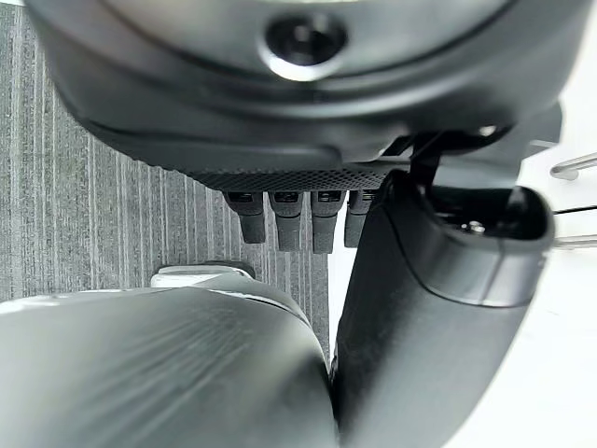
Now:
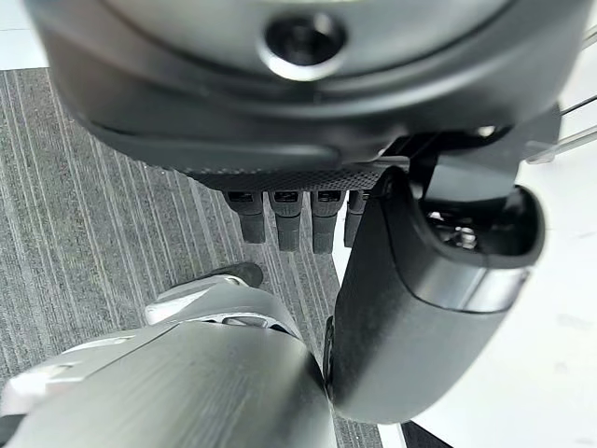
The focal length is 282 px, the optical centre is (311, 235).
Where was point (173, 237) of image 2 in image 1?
[175, 219]
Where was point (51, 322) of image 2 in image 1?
[27, 277]
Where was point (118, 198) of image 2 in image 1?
[130, 167]
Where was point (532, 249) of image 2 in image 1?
on the gripper
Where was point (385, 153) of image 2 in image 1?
on the gripper
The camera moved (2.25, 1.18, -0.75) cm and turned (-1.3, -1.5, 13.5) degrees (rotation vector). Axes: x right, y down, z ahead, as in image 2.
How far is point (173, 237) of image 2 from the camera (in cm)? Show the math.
Match in image 1: (175, 219)
Lens distortion: small
Corrected for the turn = (175, 219) rotated by (1.3, 1.5, -13.5) degrees = (183, 244)
Parallax in x = 183 − 173 = 10 px
Pixels from centre = 183 − 311 = -128 px
Depth = (focal length × move right − pixels from centre × move ahead) / parallax = (282 × 2.25 − (-128) × (-0.75)) / 10 = (634.5 − 96) / 10 = 538.5 / 10 = 53.9 cm
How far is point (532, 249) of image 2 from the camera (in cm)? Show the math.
Match in image 1: it moves with the camera, so can't triangulate
Depth ≈ 5.3 cm
